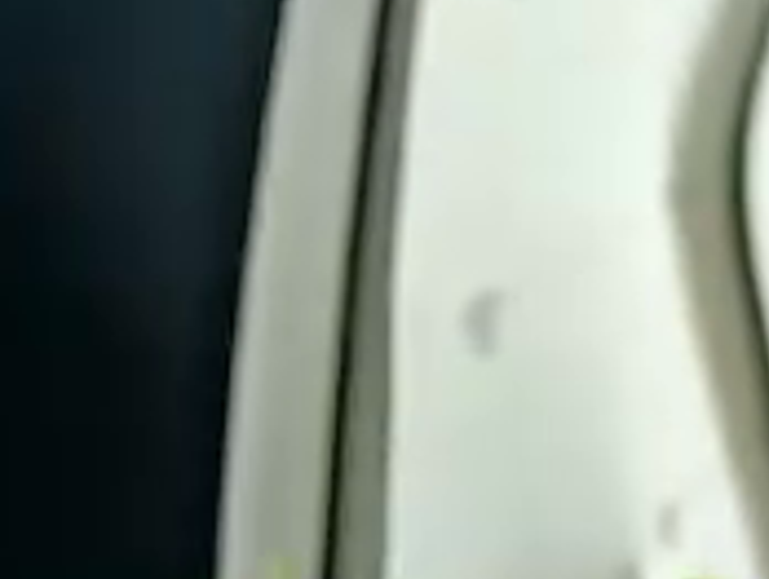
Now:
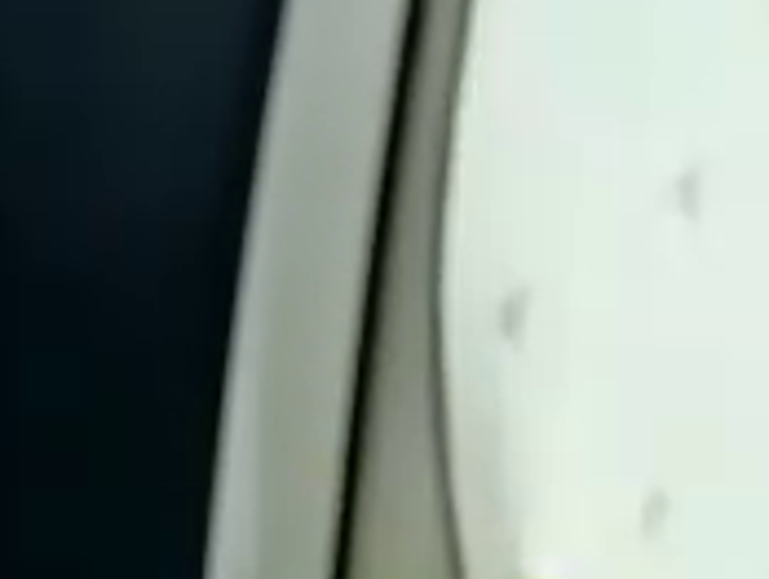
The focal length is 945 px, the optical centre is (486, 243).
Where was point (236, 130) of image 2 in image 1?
[251, 173]
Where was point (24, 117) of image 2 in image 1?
[55, 152]
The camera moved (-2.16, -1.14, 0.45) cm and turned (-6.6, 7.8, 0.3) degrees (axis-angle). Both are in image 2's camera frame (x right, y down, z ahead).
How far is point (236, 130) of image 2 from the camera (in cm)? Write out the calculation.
Same point in image 1: (251, 173)
Lens distortion: small
With the camera's turn undone = (251, 173) rotated by (6.6, -7.8, -0.3) degrees = (103, 58)
Shift in x = 103 - 236 = -133 px
Pixels from centre = 103 - 486 = -383 px
Depth = (focal length * move right - pixels from centre * move ahead) / shift = (945 * (-2.16) - (-383) * 0.45) / (-133) = (-2041.2 - (-172.35)) / (-133) = -1868.85 / (-133) = 14.1 cm
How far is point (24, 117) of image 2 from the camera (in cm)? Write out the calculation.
Same point in image 1: (55, 152)
Lens distortion: too large to triangulate
Estimated depth ~ 12.2 cm
